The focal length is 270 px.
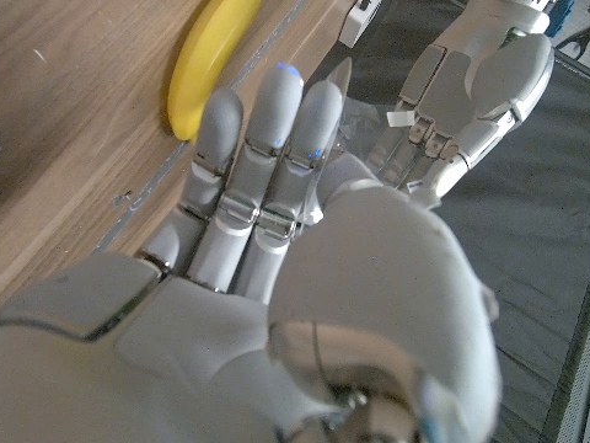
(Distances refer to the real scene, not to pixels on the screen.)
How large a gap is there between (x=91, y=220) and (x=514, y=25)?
39.4 cm

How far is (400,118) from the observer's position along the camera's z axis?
0.933 feet

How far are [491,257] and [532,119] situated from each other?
0.383 meters

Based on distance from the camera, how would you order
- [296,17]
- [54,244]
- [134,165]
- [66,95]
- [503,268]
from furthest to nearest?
[503,268]
[296,17]
[134,165]
[54,244]
[66,95]

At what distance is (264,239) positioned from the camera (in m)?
0.102

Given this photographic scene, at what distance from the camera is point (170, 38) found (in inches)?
8.66

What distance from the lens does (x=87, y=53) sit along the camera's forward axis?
16.3cm

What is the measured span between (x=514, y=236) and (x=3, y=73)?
0.901 meters

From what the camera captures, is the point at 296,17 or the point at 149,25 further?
the point at 296,17

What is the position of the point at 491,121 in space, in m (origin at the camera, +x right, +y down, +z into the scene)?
(0.147, -0.070, 0.222)

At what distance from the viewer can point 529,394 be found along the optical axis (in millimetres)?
640

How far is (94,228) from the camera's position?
25.7cm

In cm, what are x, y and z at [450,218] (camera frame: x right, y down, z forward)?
(37.3, -0.5, 69.5)

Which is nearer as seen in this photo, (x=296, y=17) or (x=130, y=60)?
(x=130, y=60)

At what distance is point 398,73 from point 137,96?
74.0cm

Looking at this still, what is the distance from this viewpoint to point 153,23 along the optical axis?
197 mm

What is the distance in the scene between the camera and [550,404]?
0.641m

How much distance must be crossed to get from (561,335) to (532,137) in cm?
46.1

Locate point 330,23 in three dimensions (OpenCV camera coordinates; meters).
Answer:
(0.075, -0.404, 0.630)

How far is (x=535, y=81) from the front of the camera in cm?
20.4

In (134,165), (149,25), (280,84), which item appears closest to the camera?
(280,84)

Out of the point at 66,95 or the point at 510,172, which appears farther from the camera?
the point at 510,172

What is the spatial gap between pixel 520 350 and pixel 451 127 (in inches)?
25.59
